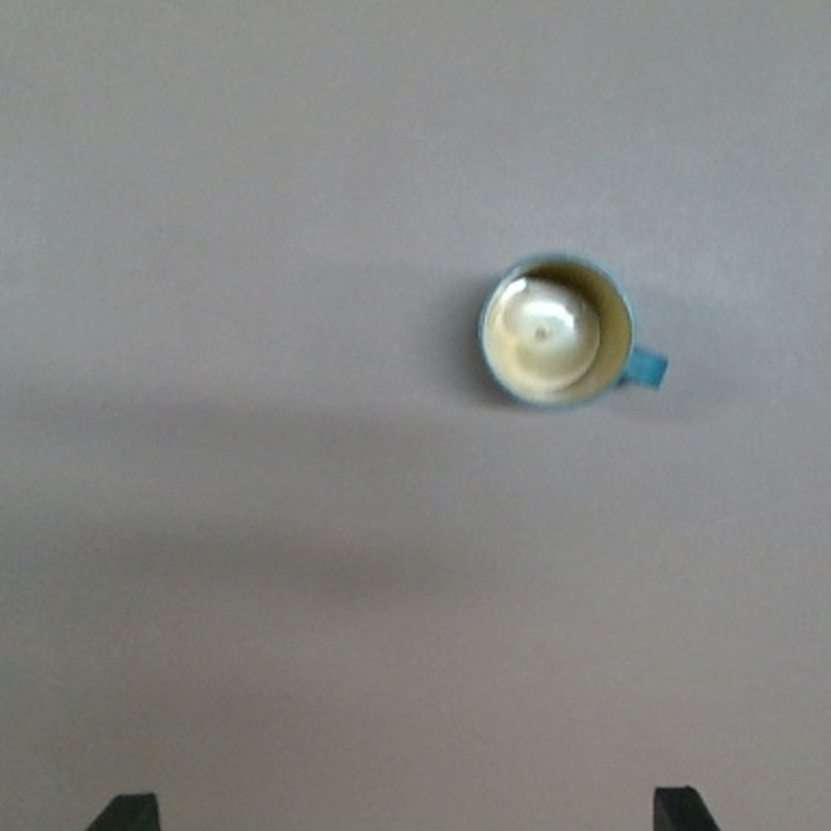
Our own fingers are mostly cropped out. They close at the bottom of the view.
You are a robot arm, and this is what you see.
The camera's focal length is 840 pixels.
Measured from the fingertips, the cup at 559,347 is 39.9 cm away.
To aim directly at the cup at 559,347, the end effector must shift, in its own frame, up.
